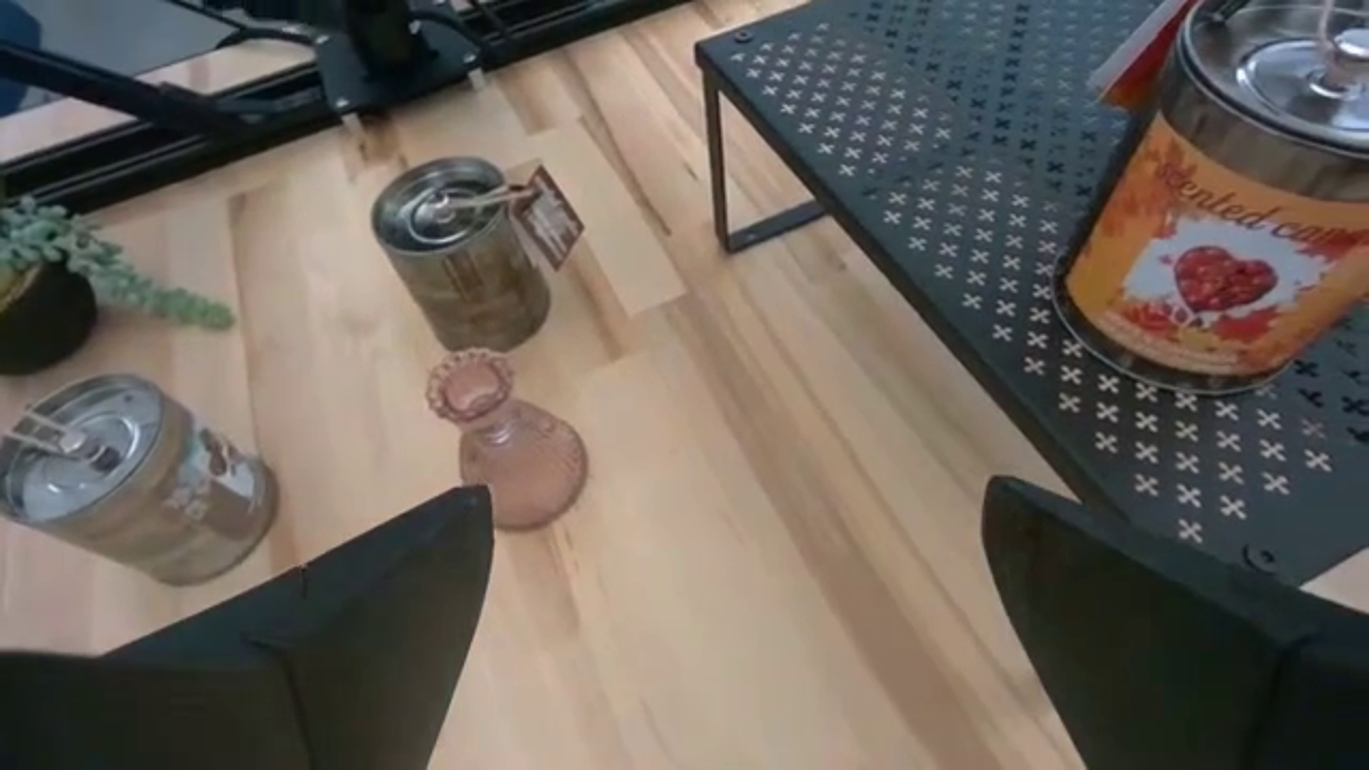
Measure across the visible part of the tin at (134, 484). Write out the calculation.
Actual size ~ 7.8 cm
Opposite edges: (106, 554), (170, 397)
Size in pixels = sqrt((170 - 106)**2 + (554 - 397)**2) = 170 px
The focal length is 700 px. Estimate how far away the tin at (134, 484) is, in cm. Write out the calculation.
Distance from the camera = focal length * actual size / size in pixels = 700 * 7.8 / 170 = 32.1 cm
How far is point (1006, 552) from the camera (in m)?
0.101
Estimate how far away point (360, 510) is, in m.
0.378
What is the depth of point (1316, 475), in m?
0.201
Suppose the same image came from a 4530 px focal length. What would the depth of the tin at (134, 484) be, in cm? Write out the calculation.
Distance from the camera = focal length * actual size / size in pixels = 4530 * 7.8 / 170 = 207.8 cm
